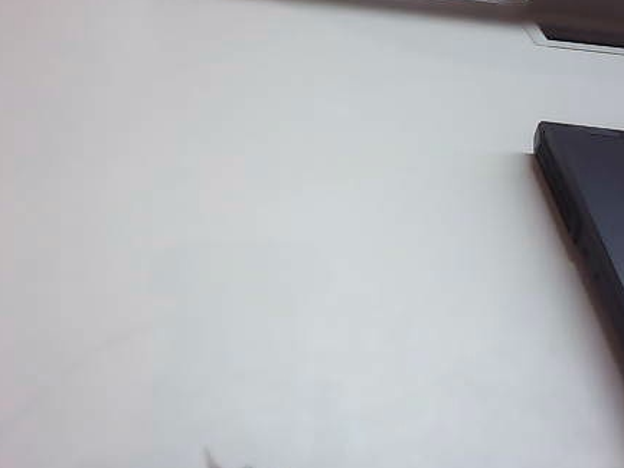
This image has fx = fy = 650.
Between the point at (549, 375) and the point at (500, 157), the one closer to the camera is the point at (549, 375).
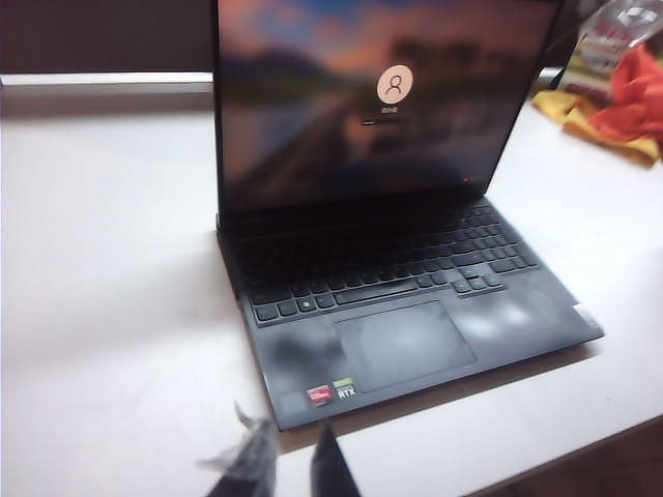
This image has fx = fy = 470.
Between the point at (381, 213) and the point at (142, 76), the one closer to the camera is the point at (381, 213).
